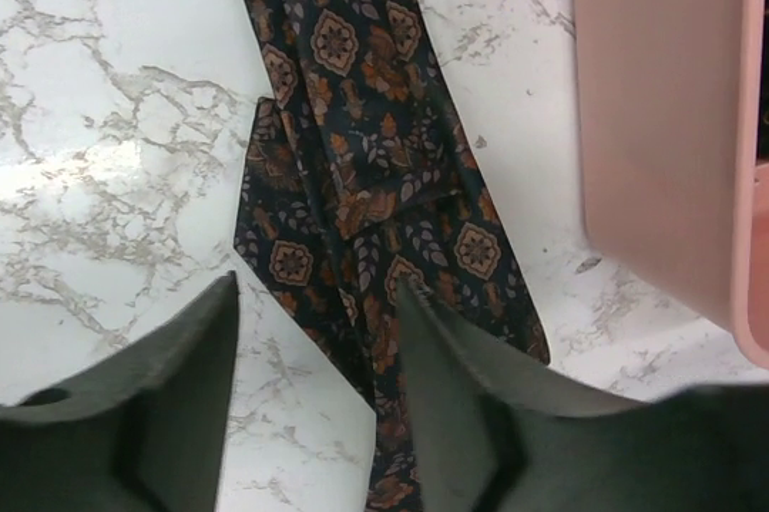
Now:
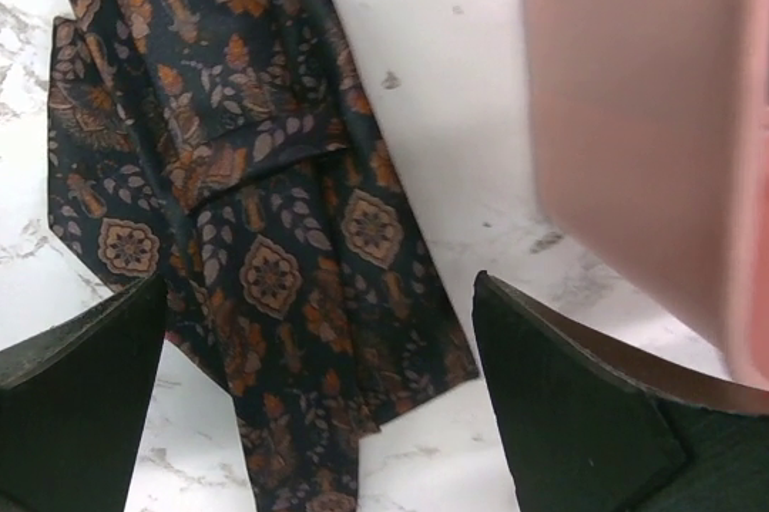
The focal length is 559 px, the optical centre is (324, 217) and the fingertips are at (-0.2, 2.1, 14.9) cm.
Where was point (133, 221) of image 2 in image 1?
[296, 242]
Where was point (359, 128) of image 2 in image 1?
[469, 179]
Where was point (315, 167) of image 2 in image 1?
[436, 206]
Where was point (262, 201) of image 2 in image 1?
[399, 230]
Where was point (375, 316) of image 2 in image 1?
[476, 315]
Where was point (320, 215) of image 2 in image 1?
[439, 240]
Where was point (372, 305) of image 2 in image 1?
[474, 307]
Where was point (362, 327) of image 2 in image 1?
[467, 323]
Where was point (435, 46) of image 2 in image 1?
[512, 118]
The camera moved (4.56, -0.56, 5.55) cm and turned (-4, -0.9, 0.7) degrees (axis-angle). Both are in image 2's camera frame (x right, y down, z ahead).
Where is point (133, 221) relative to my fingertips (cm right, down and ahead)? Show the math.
Same point in image 1: (296, 242)
Lens distortion: small
Without the rotation = (296, 242) rotated by (4, 0.9, -0.7) degrees = (305, 203)
Parallax in x = 305 - 133 = 172 px
Pixels from centre = 305 - 324 = -19 px
Depth = (focal length × move right - pixels from centre × move ahead) / parallax = (559 × 4.56 - (-19) × 5.55) / 172 = (2549.04 - (-105.45)) / 172 = 2654.49 / 172 = 15.4 cm
Right of the camera = (x - centre x) × depth / focal length = (133 - 324) × 15.4 / 559 = -5.3 cm
Down from the camera = (y - centre y) × depth / focal length = (221 - 217) × 15.4 / 559 = 0.1 cm
From the fingertips = (right, down, depth) - fingertips = (-5.3, 0.1, 15.4) - (-0.2, 2.1, 14.9) = (-5.1, -2.0, 0.5) cm
Between the fingers? no
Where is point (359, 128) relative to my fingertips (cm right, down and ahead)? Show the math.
Same point in image 1: (469, 179)
Lens distortion: small
Without the rotation = (469, 179) rotated by (4, 0.9, -0.7) degrees = (479, 137)
Parallax in x = 479 - 359 = 120 px
Pixels from centre = 479 - 324 = 155 px
Depth = (focal length × move right - pixels from centre × move ahead) / parallax = (559 × 4.56 - 155 × 5.55) / 120 = (2549.04 - 860.25) / 120 = 1688.79 / 120 = 14.1 cm
Right of the camera = (x - centre x) × depth / focal length = (359 - 324) × 14.1 / 559 = 0.9 cm
Down from the camera = (y - centre y) × depth / focal length = (128 - 217) × 14.1 / 559 = -2.2 cm
From the fingertips = (right, down, depth) - fingertips = (0.9, -2.2, 14.1) - (-0.2, 2.1, 14.9) = (1.1, -4.3, -0.8) cm
Between the fingers? no
